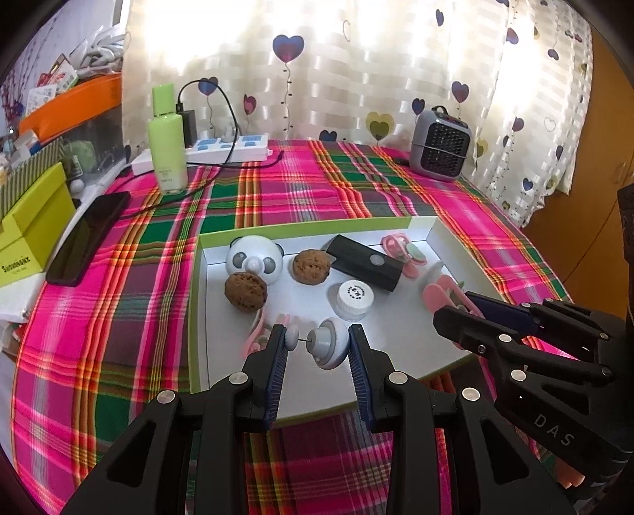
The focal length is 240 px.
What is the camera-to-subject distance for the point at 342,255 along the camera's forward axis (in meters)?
0.199

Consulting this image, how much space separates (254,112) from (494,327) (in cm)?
53.7

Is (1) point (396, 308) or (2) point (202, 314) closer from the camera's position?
(2) point (202, 314)

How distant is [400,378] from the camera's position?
0.248ft

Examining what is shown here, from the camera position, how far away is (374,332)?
17.7cm

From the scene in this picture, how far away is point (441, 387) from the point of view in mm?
149

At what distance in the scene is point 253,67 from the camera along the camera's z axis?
1.168ft

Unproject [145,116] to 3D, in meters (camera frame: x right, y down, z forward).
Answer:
(-0.377, -0.337, 0.356)

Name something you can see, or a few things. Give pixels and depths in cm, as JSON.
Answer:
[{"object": "small white-and-grey knob", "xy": [327, 343], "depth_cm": 10.6}]

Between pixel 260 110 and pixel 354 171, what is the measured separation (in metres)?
0.254

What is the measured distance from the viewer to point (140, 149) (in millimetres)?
394

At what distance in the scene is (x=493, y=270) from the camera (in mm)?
245

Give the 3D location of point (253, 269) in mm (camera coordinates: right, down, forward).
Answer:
(-47, 0, 180)

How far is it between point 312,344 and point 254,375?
3.6cm

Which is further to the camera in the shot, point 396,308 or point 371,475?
point 396,308

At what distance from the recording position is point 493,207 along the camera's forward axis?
0.389 metres

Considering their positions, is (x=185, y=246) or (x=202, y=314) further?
(x=185, y=246)

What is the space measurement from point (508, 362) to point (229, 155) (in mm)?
396
